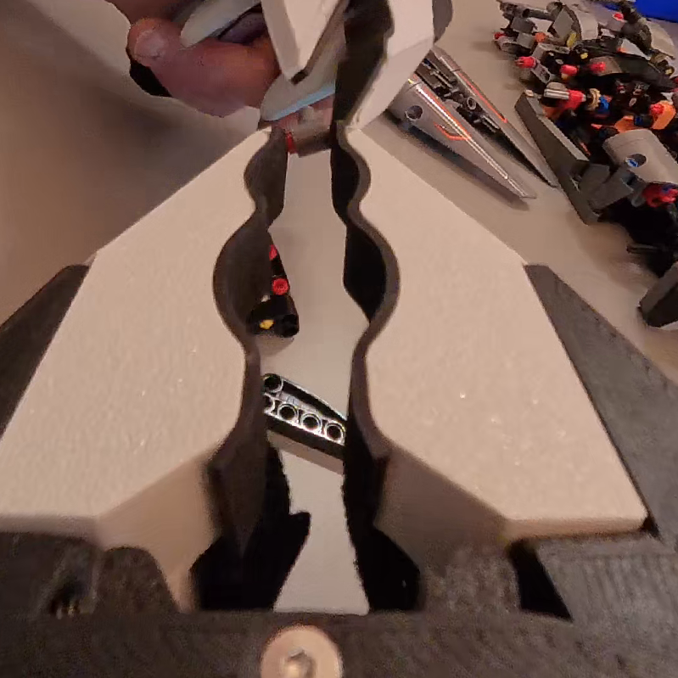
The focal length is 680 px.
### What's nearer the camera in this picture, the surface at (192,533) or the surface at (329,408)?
surface at (192,533)

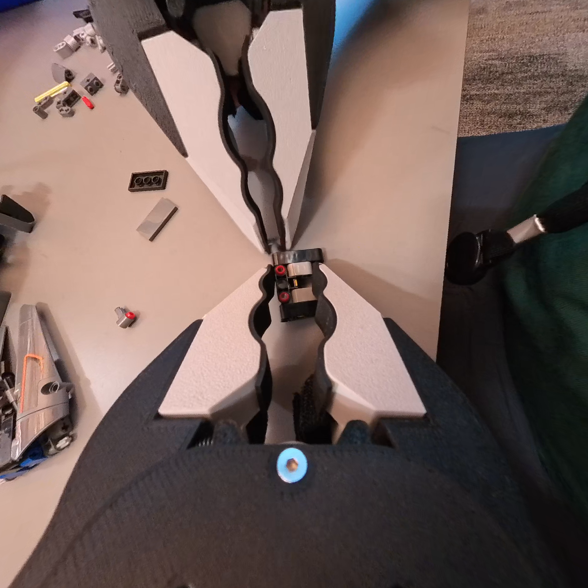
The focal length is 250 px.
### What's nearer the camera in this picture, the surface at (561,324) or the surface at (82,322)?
surface at (561,324)

